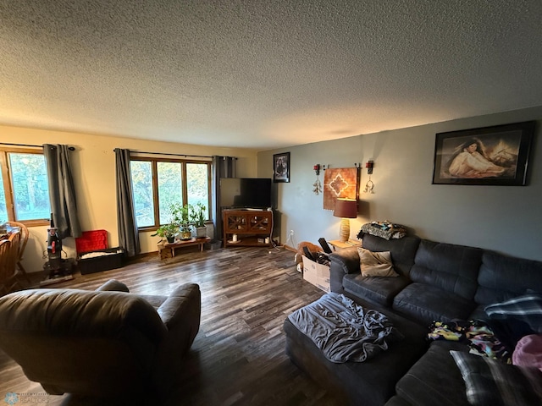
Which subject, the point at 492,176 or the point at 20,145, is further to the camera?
the point at 20,145

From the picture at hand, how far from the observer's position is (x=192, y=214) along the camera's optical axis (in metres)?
4.66

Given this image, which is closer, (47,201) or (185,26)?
(185,26)

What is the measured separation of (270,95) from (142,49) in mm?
931

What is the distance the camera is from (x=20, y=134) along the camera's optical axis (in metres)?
3.07

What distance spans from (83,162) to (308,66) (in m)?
4.03

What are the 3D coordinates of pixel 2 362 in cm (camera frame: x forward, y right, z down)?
(176, -223, 133)

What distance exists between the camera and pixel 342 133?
320 cm

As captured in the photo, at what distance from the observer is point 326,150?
3.83m

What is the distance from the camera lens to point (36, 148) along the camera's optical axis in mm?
3176

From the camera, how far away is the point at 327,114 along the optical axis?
2.27 metres

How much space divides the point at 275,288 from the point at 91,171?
3.64m

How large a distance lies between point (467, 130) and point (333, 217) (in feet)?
6.81

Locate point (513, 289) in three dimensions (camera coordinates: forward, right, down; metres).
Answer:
(1.89, 2.17, 0.78)

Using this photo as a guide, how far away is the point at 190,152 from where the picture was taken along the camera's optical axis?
4539 mm

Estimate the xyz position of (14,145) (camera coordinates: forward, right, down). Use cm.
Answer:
(305, -369, -82)

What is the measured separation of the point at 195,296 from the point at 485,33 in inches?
94.5

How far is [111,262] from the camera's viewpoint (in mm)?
3564

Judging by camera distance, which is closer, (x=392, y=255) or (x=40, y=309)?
(x=40, y=309)

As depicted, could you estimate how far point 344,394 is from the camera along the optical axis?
1.40 m

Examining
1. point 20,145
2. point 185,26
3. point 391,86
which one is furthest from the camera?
point 20,145

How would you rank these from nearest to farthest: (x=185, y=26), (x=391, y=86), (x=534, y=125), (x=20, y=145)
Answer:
(x=185, y=26), (x=391, y=86), (x=534, y=125), (x=20, y=145)

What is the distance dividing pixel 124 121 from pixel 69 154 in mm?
1537
